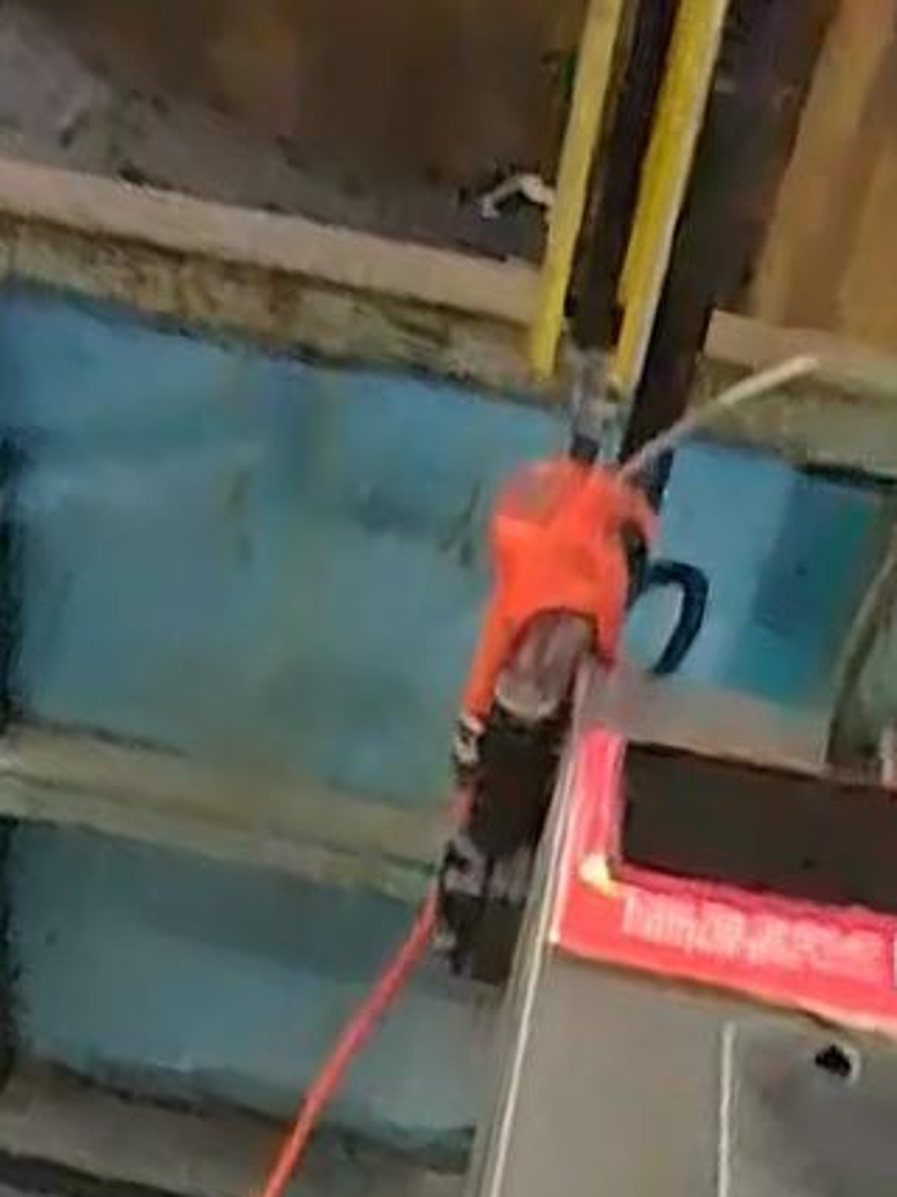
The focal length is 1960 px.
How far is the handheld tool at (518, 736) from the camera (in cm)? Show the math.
Edge pixels: (593, 463), (453, 972)
Physical size across the view ≈ 23.3 cm
Size in pixels = √((593 − 453)² + (972 − 463)²) = 528 px
Depth = focal length × physical size / size in pixels = 1960 × 23.3 / 528 = 86.5 cm
